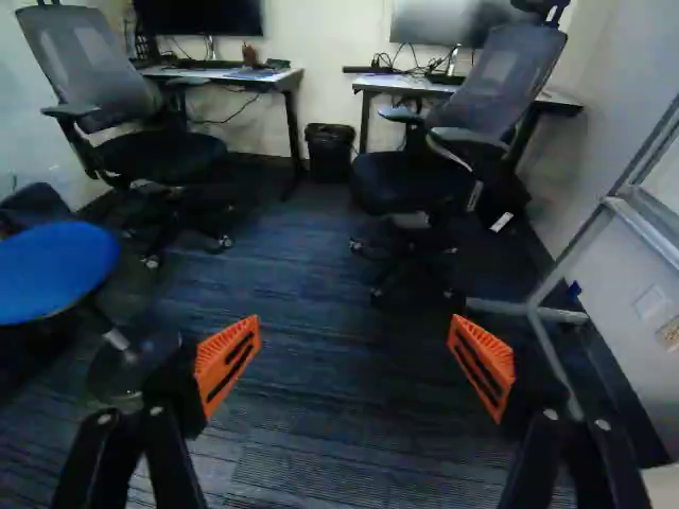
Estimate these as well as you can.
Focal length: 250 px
Operator: Could you tell me the width of the bin, in metres? Format: JSON
Robot: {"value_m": 0.33}
Operator: Pick the farther one: the metal stand or the bin. Format: JSON
Robot: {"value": "bin"}
